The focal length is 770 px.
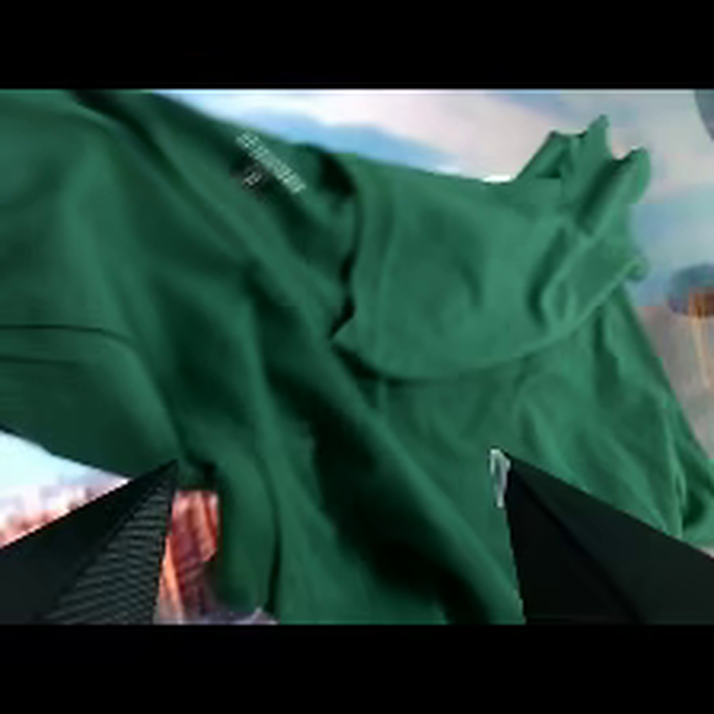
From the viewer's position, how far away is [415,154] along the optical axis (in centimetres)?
45.0

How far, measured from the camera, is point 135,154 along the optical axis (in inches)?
12.65

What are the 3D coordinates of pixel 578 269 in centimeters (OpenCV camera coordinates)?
(16.9, -6.9, 52.7)

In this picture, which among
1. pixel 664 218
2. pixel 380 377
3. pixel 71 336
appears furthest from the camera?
pixel 664 218

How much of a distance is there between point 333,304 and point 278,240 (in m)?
0.04

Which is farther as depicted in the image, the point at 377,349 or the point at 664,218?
the point at 664,218

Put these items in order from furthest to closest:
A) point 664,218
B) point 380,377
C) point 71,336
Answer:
point 664,218
point 380,377
point 71,336

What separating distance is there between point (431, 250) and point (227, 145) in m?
0.13

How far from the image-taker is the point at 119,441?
29.5 cm

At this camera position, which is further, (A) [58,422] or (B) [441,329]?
(B) [441,329]

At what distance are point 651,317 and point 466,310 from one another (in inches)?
10.71

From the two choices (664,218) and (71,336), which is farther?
(664,218)

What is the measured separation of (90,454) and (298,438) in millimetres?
97

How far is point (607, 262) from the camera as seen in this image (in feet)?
1.77

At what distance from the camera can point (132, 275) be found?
31.6cm

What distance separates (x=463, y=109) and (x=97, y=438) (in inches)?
12.49

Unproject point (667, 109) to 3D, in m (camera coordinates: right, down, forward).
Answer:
(0.290, -0.225, 0.664)

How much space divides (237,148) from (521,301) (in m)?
0.21

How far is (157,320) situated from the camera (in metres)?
0.32

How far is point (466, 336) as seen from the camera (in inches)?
16.89

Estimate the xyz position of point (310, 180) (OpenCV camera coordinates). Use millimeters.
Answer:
(-11, -96, 387)

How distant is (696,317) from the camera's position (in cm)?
68.1

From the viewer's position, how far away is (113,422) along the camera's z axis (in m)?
0.29
